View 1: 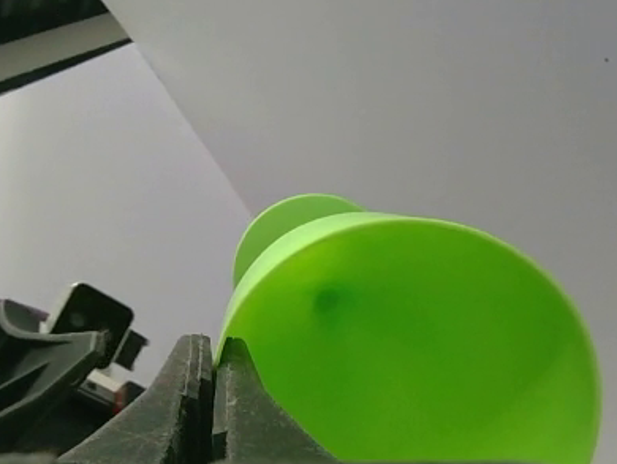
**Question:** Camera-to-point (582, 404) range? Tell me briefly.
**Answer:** Maybe 15.4 cm.

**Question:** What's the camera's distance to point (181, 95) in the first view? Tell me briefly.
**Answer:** Roughly 96.4 cm from the viewpoint.

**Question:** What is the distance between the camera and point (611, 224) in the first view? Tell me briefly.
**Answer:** Estimated at 62.6 cm.

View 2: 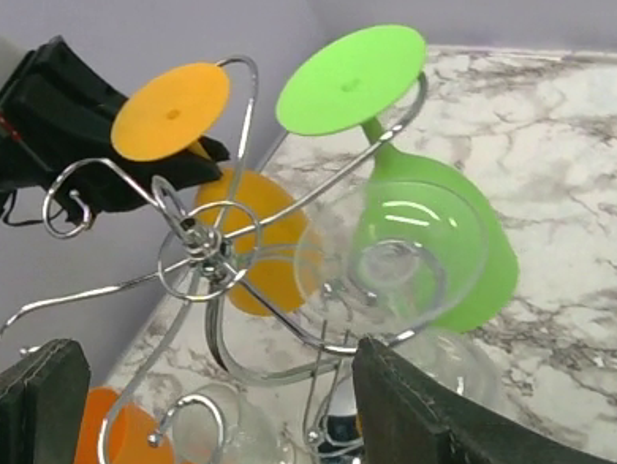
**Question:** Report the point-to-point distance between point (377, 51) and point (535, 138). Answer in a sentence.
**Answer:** That's roughly 41.1 cm.

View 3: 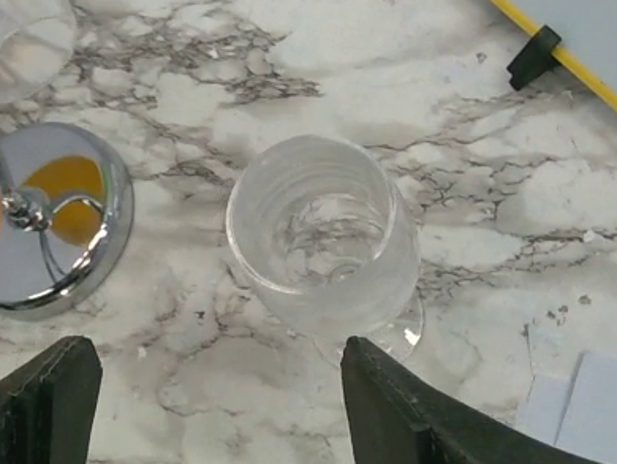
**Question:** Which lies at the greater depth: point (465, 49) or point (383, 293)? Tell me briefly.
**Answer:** point (465, 49)

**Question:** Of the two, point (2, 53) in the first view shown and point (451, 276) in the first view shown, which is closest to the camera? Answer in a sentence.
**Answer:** Pretty sure it's point (451, 276) in the first view shown.

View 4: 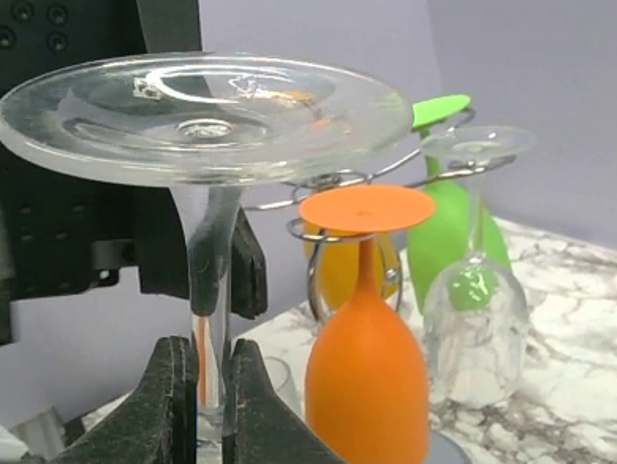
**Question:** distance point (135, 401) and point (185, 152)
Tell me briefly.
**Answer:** About 4.3 cm apart.

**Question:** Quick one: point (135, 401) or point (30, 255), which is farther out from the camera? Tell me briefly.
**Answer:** Probably point (30, 255).

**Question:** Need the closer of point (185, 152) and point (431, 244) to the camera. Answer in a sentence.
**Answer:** Point (185, 152) is closer to the camera.

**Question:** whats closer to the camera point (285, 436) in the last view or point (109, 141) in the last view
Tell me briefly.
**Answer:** point (285, 436) in the last view

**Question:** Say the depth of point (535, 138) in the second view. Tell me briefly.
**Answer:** 66.3 cm, roughly.

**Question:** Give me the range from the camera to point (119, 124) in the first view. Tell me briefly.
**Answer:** 92.4 cm, roughly.

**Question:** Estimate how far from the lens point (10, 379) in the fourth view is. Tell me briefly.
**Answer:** About 78.3 cm from the camera.

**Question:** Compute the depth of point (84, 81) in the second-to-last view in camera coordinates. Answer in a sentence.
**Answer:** It's about 47.6 cm away.

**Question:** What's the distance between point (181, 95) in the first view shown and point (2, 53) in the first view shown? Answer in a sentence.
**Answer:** My estimate is 202.9 cm.

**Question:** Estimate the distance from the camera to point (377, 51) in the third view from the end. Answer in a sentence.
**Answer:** Its depth is about 30.2 cm.

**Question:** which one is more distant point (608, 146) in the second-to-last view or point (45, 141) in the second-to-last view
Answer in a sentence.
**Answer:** Point (45, 141) in the second-to-last view is farther.

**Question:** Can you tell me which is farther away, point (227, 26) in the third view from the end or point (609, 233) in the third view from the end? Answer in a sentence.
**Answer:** It's point (227, 26) in the third view from the end.

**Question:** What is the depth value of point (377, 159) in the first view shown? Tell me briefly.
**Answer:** Depth: 76.6 cm.

